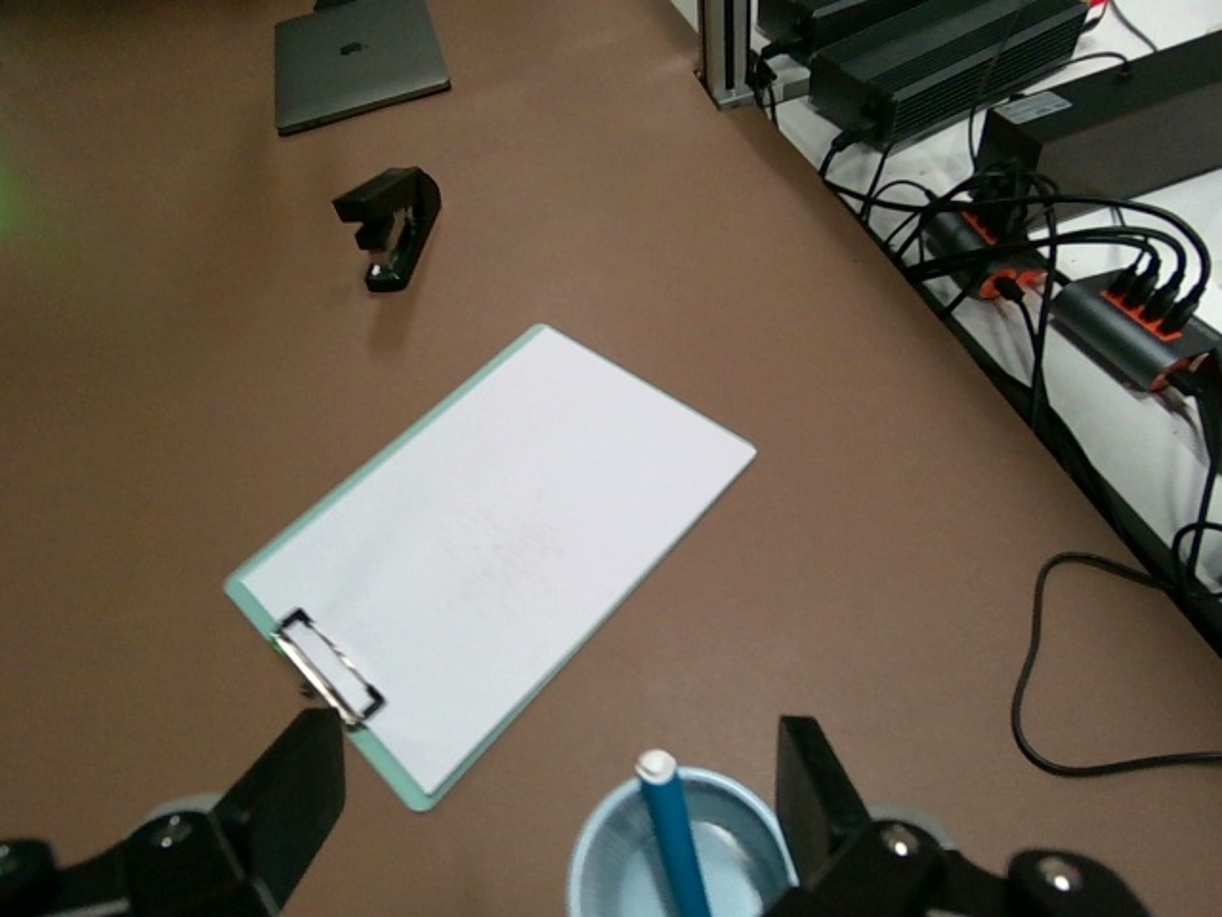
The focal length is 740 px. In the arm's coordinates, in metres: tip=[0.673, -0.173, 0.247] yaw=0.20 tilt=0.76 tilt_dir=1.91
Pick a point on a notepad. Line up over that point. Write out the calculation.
Notepad: at (447, 577)
Where the gripper would land: (657, 872)
Offset right in the image ~ -0.129 m
Offset up in the image ~ 0.177 m
Image right, in the arm's axes = (cos(yaw), sin(yaw)) = (cos(0.20), sin(0.20)) = (0.980, 0.199)
Image up, in the arm's axes = (-sin(yaw), cos(yaw)) = (-0.199, 0.980)
Move = offset right * image right + offset up * image up = -0.129 * (0.980, 0.199) + 0.177 * (-0.199, 0.980) = (-0.162, 0.148) m
New position = tip + move = (0.673, -0.173) + (-0.162, 0.148) = (0.511, -0.025) m
Distance to move = sqrt((-0.162)**2 + 0.148**2) = 0.219 m
Lined up to begin with (within 0.02 m)? 0.219 >= 0.02, so no
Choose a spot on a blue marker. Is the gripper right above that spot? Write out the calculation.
Blue marker: at (655, 765)
Where the gripper would land: (657, 872)
Offset right in the image ~ 0.009 m
Offset up in the image ~ 0.026 m
Image right, in the arm's axes = (cos(yaw), sin(yaw)) = (cos(0.20), sin(0.20)) = (0.980, 0.199)
Image up, in the arm's axes = (-sin(yaw), cos(yaw)) = (-0.199, 0.980)
Move = offset right * image right + offset up * image up = 0.009 * (0.980, 0.199) + 0.026 * (-0.199, 0.980) = (0.004, 0.027) m
New position = tip + move = (0.673, -0.173) + (0.004, 0.027) = (0.677, -0.146) m
Distance to move = sqrt(0.004**2 + 0.027**2) = 0.027 m
Lined up (within 0.02 m)? 0.027 >= 0.02, so no
